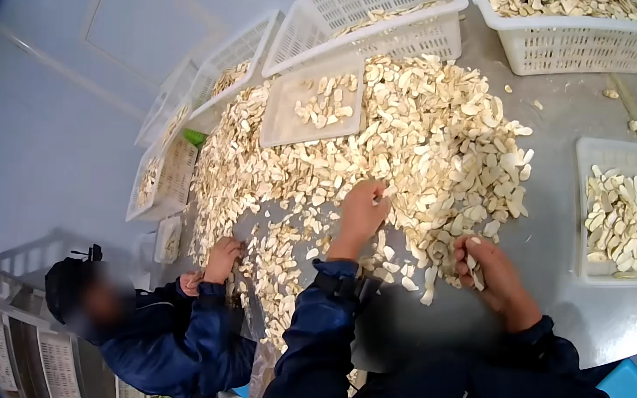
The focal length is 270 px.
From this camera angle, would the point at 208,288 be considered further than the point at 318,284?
Yes

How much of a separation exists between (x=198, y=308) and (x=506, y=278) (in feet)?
2.273

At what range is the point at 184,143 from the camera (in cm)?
116.5

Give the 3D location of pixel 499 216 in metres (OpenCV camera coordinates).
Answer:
(0.310, 0.031, 0.385)

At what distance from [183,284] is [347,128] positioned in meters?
0.748

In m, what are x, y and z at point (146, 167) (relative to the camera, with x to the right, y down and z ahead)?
(-1.030, -0.183, 1.340)

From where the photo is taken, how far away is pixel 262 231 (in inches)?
28.98

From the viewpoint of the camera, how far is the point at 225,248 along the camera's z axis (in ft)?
2.369

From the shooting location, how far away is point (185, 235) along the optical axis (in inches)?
41.18

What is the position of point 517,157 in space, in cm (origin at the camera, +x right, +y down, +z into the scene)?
(35.8, -7.8, 38.5)

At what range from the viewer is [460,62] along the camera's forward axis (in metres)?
0.527

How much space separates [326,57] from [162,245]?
1.148 metres

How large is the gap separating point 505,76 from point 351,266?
0.534 metres

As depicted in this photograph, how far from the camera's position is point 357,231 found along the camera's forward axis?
438mm

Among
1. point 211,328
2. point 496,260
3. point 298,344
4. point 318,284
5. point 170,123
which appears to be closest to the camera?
point 496,260

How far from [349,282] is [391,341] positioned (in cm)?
14.4

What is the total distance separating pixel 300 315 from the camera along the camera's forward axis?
0.400 m

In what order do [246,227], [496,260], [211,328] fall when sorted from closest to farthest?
[496,260], [211,328], [246,227]

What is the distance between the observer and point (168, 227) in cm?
118.1

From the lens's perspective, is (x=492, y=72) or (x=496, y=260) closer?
(x=496, y=260)

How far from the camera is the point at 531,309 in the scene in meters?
0.263

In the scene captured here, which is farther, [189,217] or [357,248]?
[189,217]

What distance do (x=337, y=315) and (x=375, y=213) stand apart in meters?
0.185
